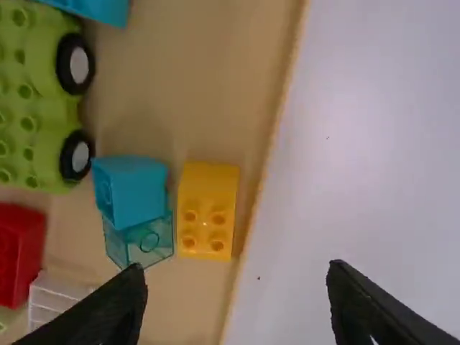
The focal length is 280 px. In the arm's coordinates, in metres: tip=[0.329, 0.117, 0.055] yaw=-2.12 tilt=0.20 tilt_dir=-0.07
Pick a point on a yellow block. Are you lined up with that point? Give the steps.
Yellow block: at (208, 208)
Spot straight below the gripper: (249, 194)
Offset right in the image ≈ -0.021 m
Offset up in the image ≈ -0.002 m
Image right, in the arm's axes = (cos(yaw), sin(yaw)) = (cos(-2.12), sin(-2.12)) = (-0.522, -0.853)
Image up, in the arm's axes = (-sin(yaw), cos(yaw)) = (0.853, -0.522)
Move = offset right × image right + offset up × image up = -0.021 × (-0.522, -0.853) + (-0.002) × (0.853, -0.522) = (0.009, 0.019) m
Target = tip + move = (0.329, 0.117) + (0.009, 0.019) = (0.338, 0.136) m
Length of the move = √(0.009² + 0.019²) = 0.021 m
Lined up (within 0.02 m)? 0.021 ≥ 0.02, so no
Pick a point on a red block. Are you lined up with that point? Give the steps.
Red block: at (18, 251)
Spot straight below the gripper: (249, 194)
Offset right in the image ≈ -0.144 m
Offset up in the image ≈ -0.035 m
Image right, in the arm's axes = (cos(yaw), sin(yaw)) = (cos(-2.12), sin(-2.12)) = (-0.522, -0.853)
Image up, in the arm's axes = (-sin(yaw), cos(yaw)) = (0.853, -0.522)
Move = offset right × image right + offset up × image up = -0.144 × (-0.522, -0.853) + (-0.035) × (0.853, -0.522) = (0.045, 0.141) m
Target = tip + move = (0.329, 0.117) + (0.045, 0.141) = (0.374, 0.258) m
Length of the move = √(0.045² + 0.141²) = 0.148 m
Lined up (within 0.02 m)? 0.148 ≥ 0.02, so no
